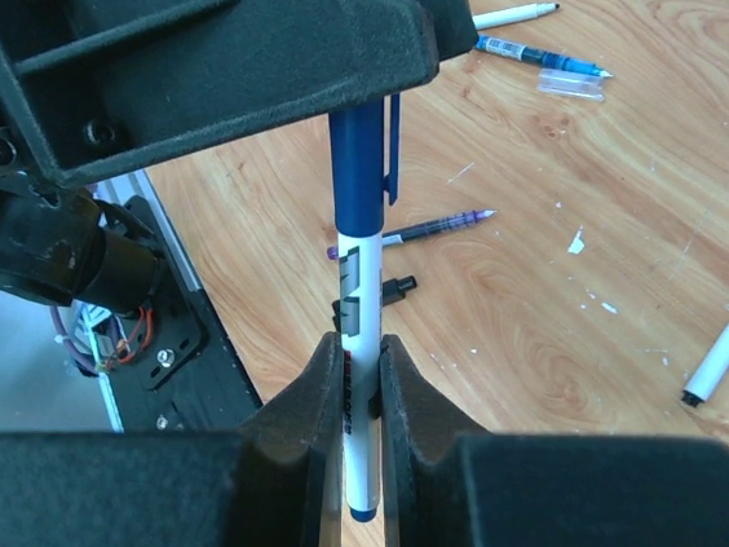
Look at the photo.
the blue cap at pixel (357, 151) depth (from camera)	99 mm.
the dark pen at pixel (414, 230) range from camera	337 mm.
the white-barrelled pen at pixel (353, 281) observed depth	115 mm.
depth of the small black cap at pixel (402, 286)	326 mm.
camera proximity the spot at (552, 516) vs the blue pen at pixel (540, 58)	The spot at (552, 516).
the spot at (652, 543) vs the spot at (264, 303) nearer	The spot at (652, 543).
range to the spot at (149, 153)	98 mm.
